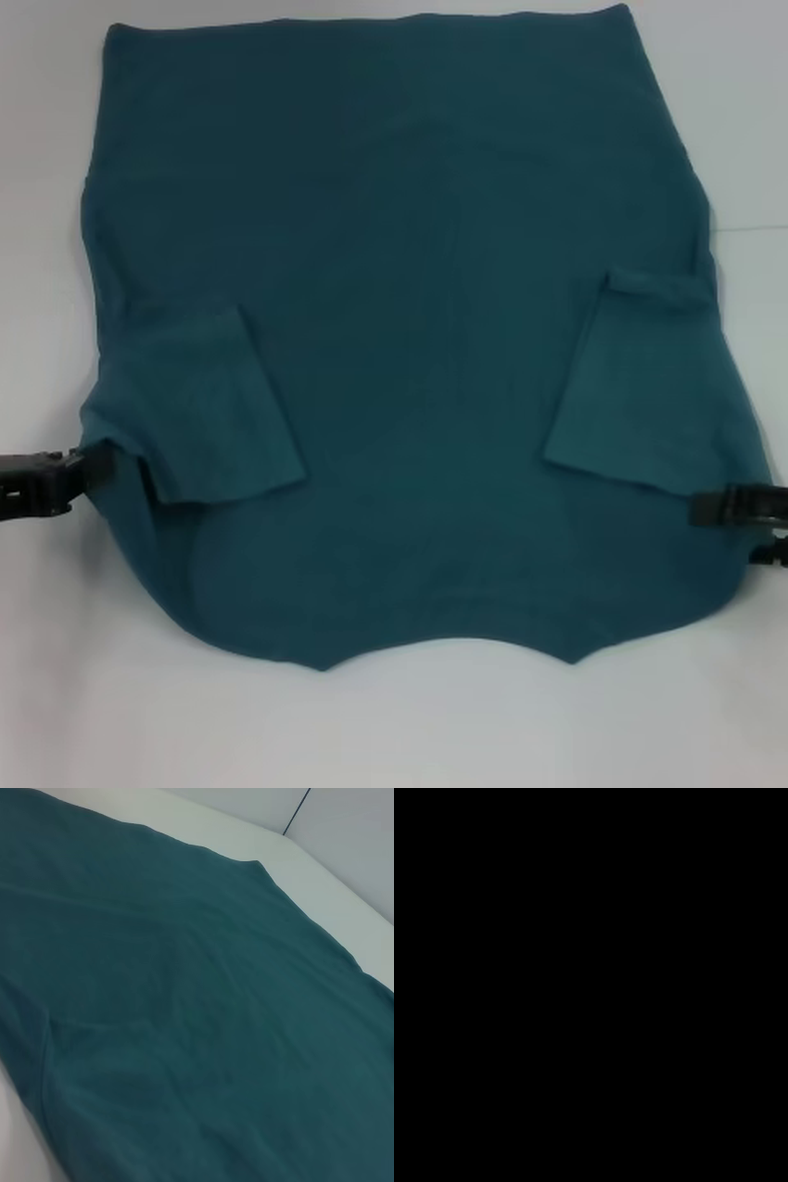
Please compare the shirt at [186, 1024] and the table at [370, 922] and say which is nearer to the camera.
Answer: the shirt
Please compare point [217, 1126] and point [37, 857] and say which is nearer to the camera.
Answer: point [217, 1126]
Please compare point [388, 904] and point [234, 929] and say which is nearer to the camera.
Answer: point [234, 929]
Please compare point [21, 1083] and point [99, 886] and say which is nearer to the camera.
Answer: point [21, 1083]
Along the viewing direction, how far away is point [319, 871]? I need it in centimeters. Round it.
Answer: about 106 cm
